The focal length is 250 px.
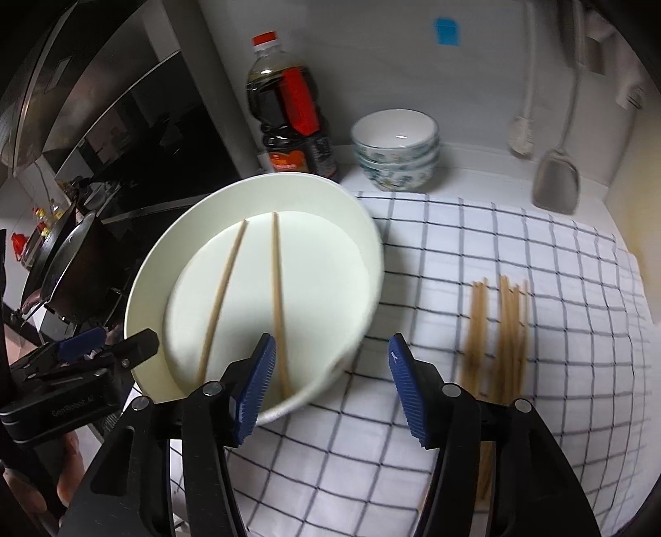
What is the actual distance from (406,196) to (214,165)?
329 millimetres

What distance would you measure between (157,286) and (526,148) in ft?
1.91

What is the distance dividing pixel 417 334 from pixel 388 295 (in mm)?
52

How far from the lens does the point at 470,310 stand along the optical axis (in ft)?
0.77

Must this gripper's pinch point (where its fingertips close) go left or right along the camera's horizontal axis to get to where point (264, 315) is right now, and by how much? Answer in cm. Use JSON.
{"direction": "left", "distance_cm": 7.0}

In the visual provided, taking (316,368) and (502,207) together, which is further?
(502,207)

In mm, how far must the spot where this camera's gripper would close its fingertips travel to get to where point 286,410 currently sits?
56

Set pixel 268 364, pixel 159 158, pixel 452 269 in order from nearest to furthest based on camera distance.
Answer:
1. pixel 268 364
2. pixel 452 269
3. pixel 159 158

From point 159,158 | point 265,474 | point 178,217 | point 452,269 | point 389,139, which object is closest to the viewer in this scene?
point 265,474

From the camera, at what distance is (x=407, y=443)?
0.598 ft

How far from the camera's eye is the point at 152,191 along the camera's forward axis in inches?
18.28

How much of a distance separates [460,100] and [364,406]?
1.377 feet

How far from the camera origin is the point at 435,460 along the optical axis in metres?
0.17

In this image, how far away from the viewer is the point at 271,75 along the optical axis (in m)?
0.23

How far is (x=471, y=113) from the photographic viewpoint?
0.28 meters

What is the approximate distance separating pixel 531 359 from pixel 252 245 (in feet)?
1.15

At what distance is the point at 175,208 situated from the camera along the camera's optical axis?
1.574 feet

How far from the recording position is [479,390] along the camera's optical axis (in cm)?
19.1

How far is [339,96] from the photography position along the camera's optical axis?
320 mm

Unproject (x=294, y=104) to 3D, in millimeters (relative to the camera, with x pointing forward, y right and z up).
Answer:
(259, -47, 221)

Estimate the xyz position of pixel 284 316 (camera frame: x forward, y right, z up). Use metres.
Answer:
(0.247, -0.046, -0.034)

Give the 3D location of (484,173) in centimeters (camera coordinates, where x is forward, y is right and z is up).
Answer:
(34.8, 25.9, 18.4)

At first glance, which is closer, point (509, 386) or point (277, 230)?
point (509, 386)

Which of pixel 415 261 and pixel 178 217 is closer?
pixel 415 261

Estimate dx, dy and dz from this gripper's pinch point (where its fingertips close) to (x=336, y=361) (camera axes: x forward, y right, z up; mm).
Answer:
(28, 2, -14)

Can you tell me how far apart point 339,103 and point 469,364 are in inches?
15.69

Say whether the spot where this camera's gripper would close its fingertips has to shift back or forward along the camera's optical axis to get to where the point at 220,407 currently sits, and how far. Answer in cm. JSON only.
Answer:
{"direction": "back", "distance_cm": 5.9}
